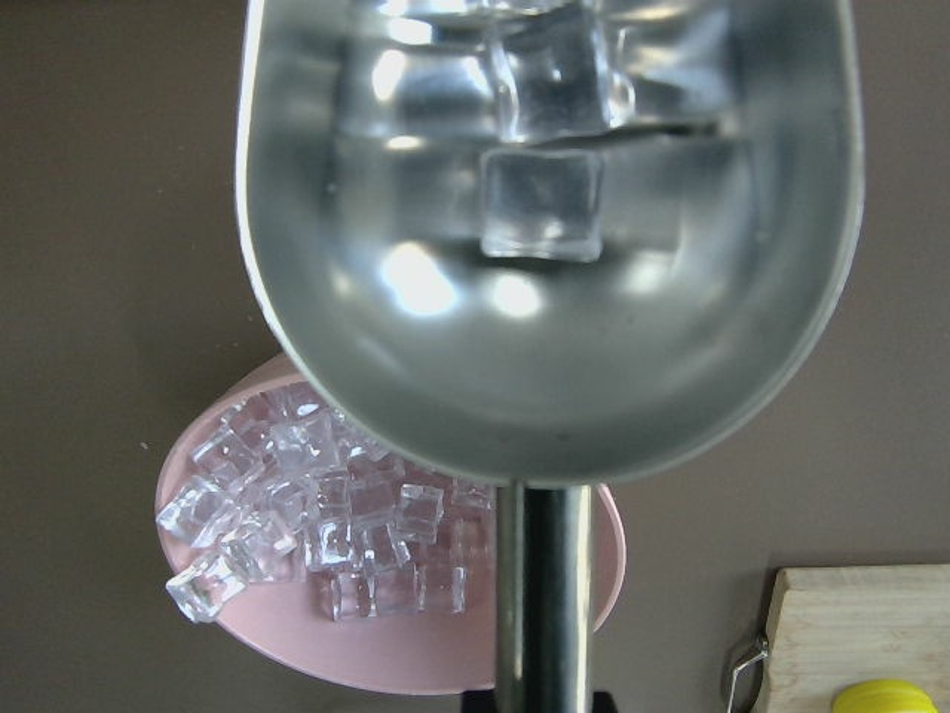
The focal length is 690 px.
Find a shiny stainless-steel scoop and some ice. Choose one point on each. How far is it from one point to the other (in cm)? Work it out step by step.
Shiny stainless-steel scoop: at (532, 375), depth ≈ 11.9 cm
Ice: at (539, 193), depth ≈ 12.4 cm
Difference in the image plane ≈ 3.3 cm
Depth difference = 12.4 − 11.9 = 0.5 cm
Straight-line distance = √(difference in the image plane² + depth difference²) = √(3.3² + 0.5²) = 3.3 cm
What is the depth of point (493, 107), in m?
0.128
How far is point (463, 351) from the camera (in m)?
0.122
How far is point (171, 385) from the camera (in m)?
0.372
